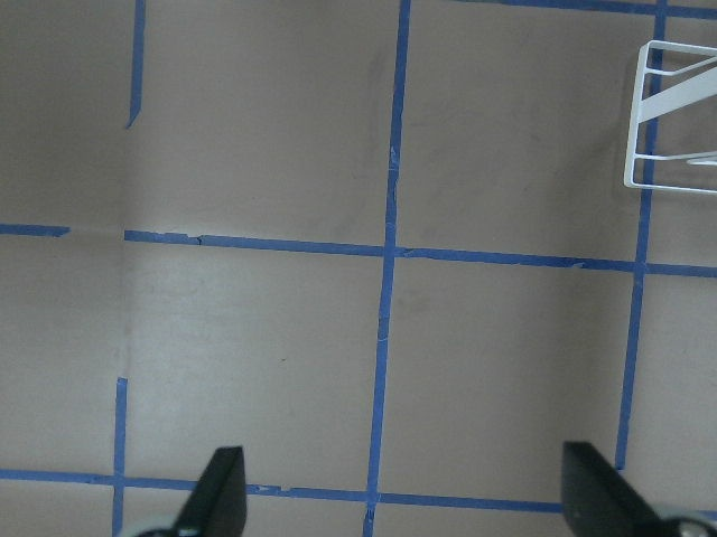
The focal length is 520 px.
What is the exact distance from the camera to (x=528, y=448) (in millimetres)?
505

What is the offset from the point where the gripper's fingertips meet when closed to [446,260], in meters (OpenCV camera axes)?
(0.069, -0.066, 0.334)

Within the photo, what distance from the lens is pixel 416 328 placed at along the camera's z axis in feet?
1.633

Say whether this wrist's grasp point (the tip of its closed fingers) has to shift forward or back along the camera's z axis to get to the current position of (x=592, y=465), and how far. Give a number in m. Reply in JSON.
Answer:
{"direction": "back", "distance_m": 0.032}

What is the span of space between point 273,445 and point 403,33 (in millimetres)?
409

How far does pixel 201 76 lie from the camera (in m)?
0.483

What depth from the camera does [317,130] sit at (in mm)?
486

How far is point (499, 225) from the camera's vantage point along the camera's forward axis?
19.36 inches

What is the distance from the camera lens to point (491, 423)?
504mm

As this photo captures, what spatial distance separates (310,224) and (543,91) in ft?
0.820

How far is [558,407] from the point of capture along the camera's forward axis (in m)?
0.503

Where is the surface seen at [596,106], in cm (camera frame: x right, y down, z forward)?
(22.0, -15.1, 48.5)

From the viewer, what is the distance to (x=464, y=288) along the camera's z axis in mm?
495

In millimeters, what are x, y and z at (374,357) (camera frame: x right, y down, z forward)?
(13, 85, 499)

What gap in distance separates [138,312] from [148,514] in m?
0.199

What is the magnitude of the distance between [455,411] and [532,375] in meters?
0.082

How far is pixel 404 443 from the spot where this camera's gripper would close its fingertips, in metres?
0.364

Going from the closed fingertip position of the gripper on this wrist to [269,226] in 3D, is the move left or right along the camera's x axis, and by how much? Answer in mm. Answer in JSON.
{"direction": "left", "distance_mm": 98}

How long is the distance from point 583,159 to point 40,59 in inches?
20.25

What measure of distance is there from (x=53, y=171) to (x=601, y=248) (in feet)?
1.710

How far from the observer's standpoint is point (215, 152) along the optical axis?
48.7cm

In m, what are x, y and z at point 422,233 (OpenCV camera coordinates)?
(0.059, -0.033, 0.492)
